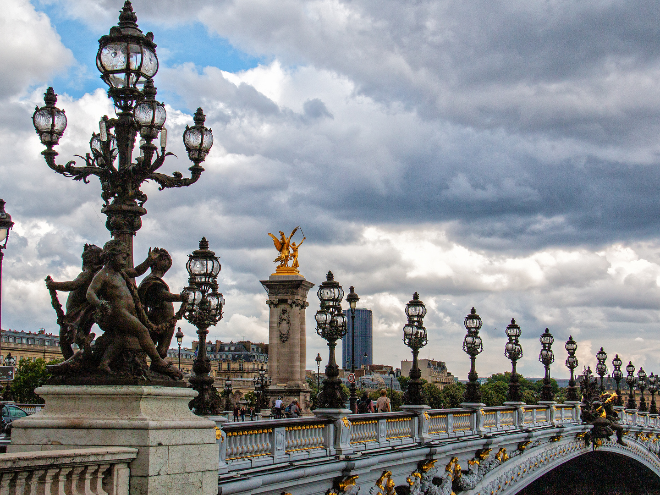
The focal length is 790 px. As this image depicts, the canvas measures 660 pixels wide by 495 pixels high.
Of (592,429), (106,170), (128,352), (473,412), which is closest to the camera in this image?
(128,352)

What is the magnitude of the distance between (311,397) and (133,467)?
6366 cm

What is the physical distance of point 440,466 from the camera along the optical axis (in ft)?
77.4

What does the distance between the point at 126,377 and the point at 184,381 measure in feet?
3.82

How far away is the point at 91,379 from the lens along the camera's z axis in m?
8.92

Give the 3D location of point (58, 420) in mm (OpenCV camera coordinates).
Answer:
(-3038, 1931, 8773)

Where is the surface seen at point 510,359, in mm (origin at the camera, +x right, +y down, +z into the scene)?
(7717, 4778, 33770)

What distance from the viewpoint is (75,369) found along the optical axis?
903 centimetres

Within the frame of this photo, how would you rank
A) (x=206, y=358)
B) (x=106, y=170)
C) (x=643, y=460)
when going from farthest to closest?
(x=643, y=460) > (x=206, y=358) > (x=106, y=170)

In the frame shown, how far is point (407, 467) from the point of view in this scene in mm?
20632

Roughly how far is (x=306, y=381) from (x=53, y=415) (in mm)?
54121

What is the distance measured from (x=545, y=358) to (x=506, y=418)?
8.90m

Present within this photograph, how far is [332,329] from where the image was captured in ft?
64.4

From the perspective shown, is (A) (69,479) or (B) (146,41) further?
(B) (146,41)

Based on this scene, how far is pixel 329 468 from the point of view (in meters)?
15.6

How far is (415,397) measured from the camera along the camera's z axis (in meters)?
21.8

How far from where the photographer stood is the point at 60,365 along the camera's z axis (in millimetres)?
8984

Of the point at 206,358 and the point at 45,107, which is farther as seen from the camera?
the point at 206,358

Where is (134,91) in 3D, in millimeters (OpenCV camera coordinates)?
(-2777, -2210, 11151)

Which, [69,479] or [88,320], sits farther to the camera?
[88,320]

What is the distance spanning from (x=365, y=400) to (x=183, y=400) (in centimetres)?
1890

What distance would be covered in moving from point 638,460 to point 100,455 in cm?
5174

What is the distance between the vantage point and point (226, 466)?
40.5 ft
